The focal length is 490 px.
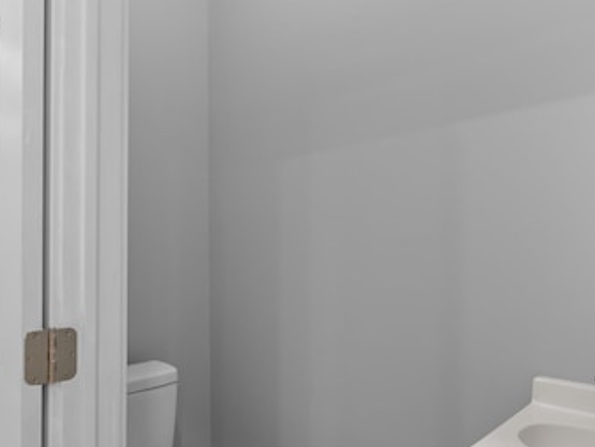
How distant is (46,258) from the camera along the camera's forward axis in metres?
0.77

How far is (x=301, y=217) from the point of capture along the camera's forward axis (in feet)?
5.86

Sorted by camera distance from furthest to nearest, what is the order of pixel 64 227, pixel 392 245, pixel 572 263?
pixel 392 245 > pixel 572 263 > pixel 64 227

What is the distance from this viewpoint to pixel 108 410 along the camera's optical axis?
0.83 meters

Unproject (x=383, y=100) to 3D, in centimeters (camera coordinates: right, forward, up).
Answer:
(24, 161, 37)

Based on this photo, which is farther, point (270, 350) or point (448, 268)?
point (270, 350)

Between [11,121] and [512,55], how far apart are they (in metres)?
1.21

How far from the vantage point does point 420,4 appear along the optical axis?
1.56 metres

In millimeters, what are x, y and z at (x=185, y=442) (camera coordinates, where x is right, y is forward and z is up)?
(-463, 1927, -902)

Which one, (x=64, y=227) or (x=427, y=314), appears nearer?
(x=64, y=227)

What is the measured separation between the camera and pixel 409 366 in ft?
4.97

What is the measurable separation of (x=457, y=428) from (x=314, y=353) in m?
0.49

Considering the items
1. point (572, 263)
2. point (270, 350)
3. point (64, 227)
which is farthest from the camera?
point (270, 350)

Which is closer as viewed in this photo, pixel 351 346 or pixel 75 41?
pixel 75 41

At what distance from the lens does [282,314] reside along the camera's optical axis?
183 cm

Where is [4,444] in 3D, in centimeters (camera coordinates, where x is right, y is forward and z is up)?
(-51, 76, -39)

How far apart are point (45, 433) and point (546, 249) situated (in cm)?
120

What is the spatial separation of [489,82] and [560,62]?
154 mm

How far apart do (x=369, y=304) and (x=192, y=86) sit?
1154 mm

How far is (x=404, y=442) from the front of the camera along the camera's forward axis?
152 cm

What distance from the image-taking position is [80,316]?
0.79 meters

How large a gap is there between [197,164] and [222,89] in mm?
323

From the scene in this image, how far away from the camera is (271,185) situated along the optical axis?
6.17 feet
